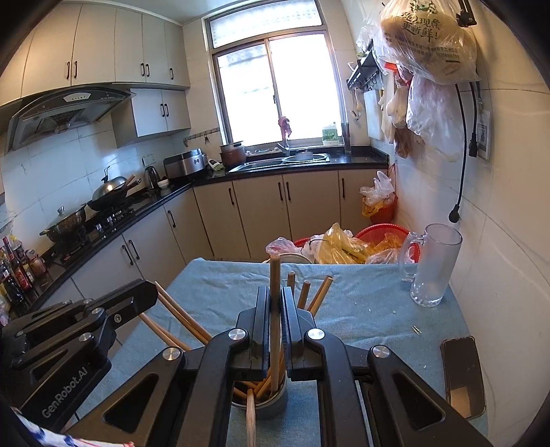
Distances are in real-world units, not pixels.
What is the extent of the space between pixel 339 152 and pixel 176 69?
169.8cm

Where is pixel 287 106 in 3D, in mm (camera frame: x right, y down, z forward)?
(147, -1183, 1642)

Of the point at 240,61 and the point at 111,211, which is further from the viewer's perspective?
the point at 240,61

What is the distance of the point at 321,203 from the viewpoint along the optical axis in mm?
1380

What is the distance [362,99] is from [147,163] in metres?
1.956

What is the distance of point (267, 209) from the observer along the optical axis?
1499 millimetres

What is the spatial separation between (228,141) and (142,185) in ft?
3.066

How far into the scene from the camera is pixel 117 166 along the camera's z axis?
1.323 m

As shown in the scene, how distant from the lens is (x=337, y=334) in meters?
0.328

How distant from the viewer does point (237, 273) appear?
0.534 metres

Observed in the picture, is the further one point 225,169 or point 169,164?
point 225,169

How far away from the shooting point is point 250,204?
151.1 cm

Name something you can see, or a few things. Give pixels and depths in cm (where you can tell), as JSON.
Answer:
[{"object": "blue cloth", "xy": [360, 309], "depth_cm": 36.6}, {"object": "glass mug", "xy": [435, 266]}, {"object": "metal cup", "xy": [259, 400], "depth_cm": 17.7}, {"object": "phone", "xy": [462, 375]}]

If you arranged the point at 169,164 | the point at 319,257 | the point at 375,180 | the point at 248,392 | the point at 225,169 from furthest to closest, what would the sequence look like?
the point at 225,169 > the point at 169,164 > the point at 375,180 > the point at 319,257 > the point at 248,392

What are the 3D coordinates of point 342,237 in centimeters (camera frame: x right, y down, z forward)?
(27.5, 0.2, 78.9)

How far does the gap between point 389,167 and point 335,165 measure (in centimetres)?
35.0

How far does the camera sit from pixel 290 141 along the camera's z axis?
177.6 cm

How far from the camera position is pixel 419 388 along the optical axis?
42 mm
